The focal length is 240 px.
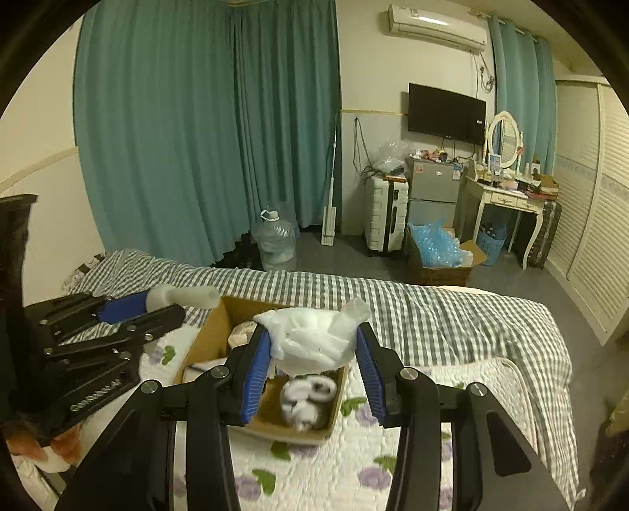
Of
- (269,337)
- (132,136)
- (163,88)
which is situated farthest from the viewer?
(163,88)

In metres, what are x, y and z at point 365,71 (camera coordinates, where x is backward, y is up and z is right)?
(-1.473, 1.557, 0.418)

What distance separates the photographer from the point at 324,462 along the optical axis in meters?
0.263

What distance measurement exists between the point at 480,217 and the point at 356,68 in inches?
60.87

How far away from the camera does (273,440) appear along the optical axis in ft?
0.962

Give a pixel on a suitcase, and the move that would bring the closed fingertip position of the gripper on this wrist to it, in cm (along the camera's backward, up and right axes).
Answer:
[385, 212], offset (-154.6, 40.5, 52.0)

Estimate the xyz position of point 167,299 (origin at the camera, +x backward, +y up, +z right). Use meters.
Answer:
(-0.163, -0.028, -0.114)

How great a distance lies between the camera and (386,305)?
19.49 inches

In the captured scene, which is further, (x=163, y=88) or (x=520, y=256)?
(x=520, y=256)

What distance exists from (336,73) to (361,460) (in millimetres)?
2252

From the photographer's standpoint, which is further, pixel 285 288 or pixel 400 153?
pixel 400 153

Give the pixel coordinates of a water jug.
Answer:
[275, 244]

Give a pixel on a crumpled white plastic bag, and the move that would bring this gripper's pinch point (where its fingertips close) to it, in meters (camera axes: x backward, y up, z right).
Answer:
(315, 338), offset (0.012, -0.001, 0.000)

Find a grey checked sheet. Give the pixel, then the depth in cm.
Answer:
(433, 315), 46.7 cm

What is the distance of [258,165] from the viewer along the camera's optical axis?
2.036m

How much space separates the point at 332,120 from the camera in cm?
180.6

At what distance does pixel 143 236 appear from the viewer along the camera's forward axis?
1.022 metres

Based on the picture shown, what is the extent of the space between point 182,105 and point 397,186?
5.004 feet

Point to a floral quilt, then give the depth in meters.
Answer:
[354,464], 0.255 meters

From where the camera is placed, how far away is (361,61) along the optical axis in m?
1.433

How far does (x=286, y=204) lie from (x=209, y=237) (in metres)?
0.820

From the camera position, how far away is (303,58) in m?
1.500

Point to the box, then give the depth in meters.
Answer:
(205, 342), 0.334 meters
